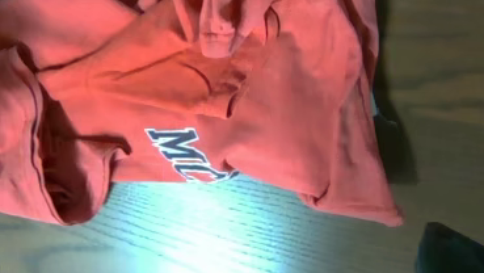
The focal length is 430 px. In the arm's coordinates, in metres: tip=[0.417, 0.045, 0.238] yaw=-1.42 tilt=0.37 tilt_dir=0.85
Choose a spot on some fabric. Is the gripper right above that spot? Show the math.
Fabric: at (185, 74)
Going straight down, the gripper lands at: (277, 110)
Gap right in the picture ≈ -0.070 m
Gap up in the picture ≈ 0.022 m
Picture right, in the arm's axes = (cos(yaw), sin(yaw)) = (cos(-1.42), sin(-1.42)) = (0.150, -0.989)
Picture up, in the arm's axes = (-sin(yaw), cos(yaw)) = (0.989, 0.150)
Move = gap right · picture right + gap up · picture up = -0.070 · (0.150, -0.989) + 0.022 · (0.989, 0.150) = (0.011, 0.073) m
Target = tip + move = (0.417, 0.045) + (0.011, 0.073) = (0.428, 0.118) m
Length of the move = √(0.011² + 0.073²) = 0.074 m
Lined up (within 0.02 m)? 0.074 ≥ 0.02, so no
